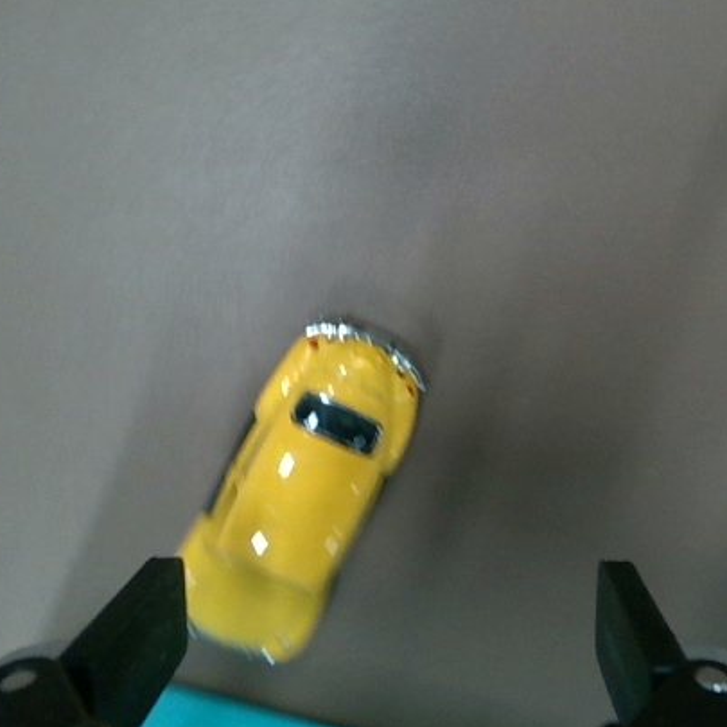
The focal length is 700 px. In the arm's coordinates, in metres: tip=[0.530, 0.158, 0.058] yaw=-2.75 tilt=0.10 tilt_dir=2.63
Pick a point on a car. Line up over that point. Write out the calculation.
Car: pixel (302, 487)
Going straight down, the gripper lands at: (394, 483)
Gap right in the picture: about -0.023 m
Gap up in the picture: about 0.015 m
Picture right, in the arm's axes = (cos(yaw), sin(yaw)) = (cos(-2.75), sin(-2.75)) = (-0.924, -0.382)
Picture up, in the arm's axes = (-sin(yaw), cos(yaw)) = (0.382, -0.924)
Move = gap right * picture right + gap up * picture up = -0.023 * (-0.924, -0.382) + 0.015 * (0.382, -0.924) = (0.027, -0.005) m
Target = tip + move = (0.530, 0.158) + (0.027, -0.005) = (0.557, 0.153) m
Distance to move = sqrt(0.027^2 + (-0.005)^2) = 0.027 m
Already lined up (within 0.02 m)? 0.027 >= 0.02, so no
